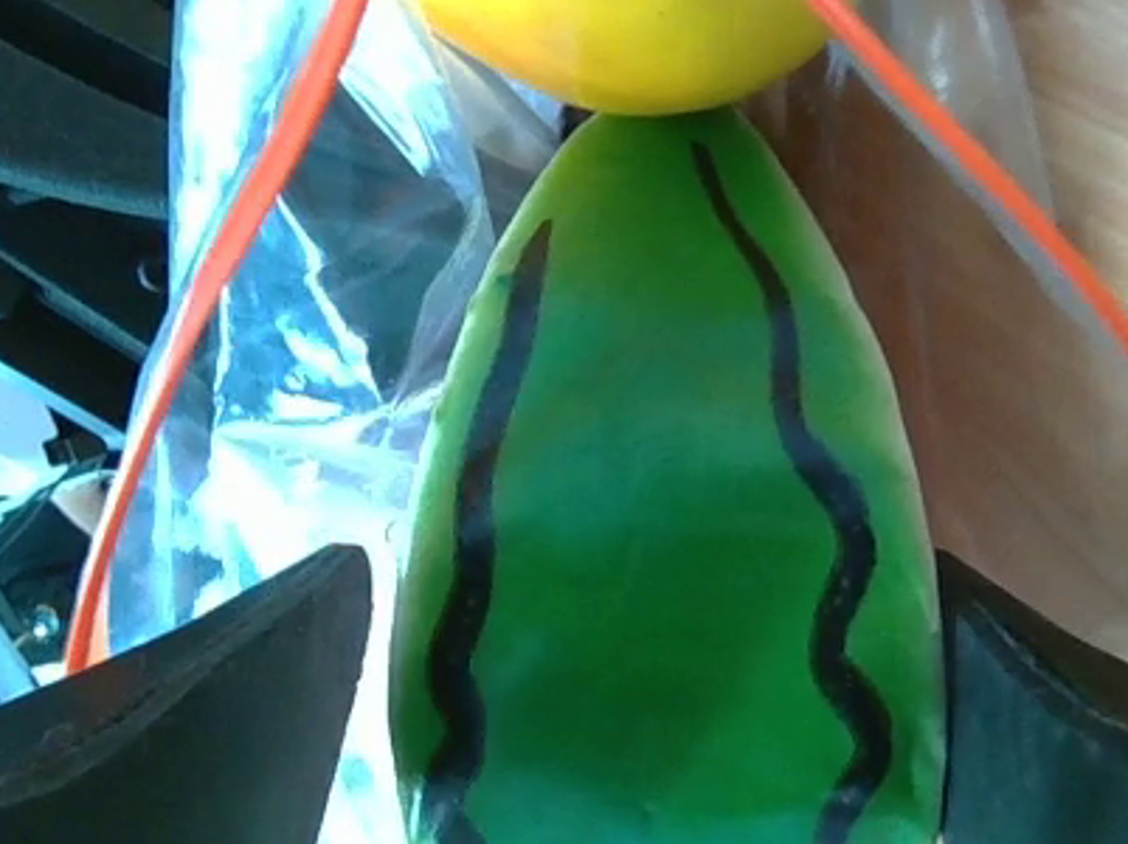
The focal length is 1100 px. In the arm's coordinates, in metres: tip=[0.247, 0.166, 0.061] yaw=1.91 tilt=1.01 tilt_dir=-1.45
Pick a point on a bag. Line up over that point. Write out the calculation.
Bag: pixel (341, 248)
Where the gripper would land: (915, 446)
Offset right in the picture: about -0.045 m
Offset up in the picture: about 0.034 m
Picture right, in the arm's axes = (cos(yaw), sin(yaw)) = (cos(1.91), sin(1.91)) = (-0.333, 0.943)
Picture up, in the arm's axes = (-sin(yaw), cos(yaw)) = (-0.943, -0.333)
Move = offset right * picture right + offset up * picture up = -0.045 * (-0.333, 0.943) + 0.034 * (-0.943, -0.333) = (-0.017, -0.054) m
Goal = tip + move = (0.247, 0.166) + (-0.017, -0.054) = (0.230, 0.112) m
Length of the move = sqrt((-0.017)^2 + (-0.054)^2) = 0.057 m
Lined up before the move (within 0.02 m)? 0.057 >= 0.02, so no
